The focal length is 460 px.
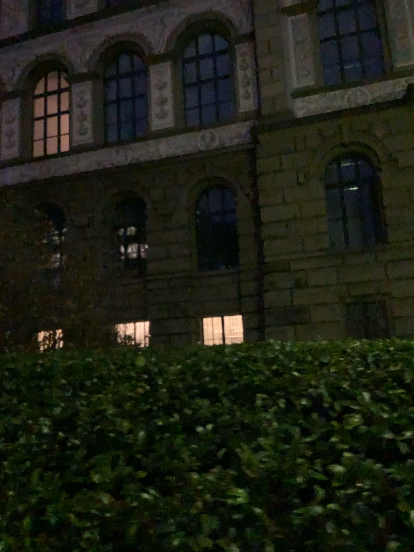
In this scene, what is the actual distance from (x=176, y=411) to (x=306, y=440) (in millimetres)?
520

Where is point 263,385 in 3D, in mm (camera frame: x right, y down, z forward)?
(234, 476, 1899)

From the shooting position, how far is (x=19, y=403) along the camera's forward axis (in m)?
2.00

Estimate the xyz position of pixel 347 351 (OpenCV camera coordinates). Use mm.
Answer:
(649, 374, 2129)

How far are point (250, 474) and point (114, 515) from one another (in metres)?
0.42

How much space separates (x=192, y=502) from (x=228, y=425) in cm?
36

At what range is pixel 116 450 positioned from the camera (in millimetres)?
1645

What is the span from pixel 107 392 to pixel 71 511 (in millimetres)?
552

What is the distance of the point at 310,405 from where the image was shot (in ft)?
5.81

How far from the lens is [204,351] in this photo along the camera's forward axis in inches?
96.0

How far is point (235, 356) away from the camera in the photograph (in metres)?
2.27

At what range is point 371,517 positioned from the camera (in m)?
1.22

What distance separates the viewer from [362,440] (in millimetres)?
1470

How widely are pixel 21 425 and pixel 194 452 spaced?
736 mm

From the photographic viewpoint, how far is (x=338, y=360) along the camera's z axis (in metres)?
2.02

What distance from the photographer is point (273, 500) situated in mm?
1351

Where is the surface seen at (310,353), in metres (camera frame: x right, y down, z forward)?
(0.48, 0.39, 2.15)
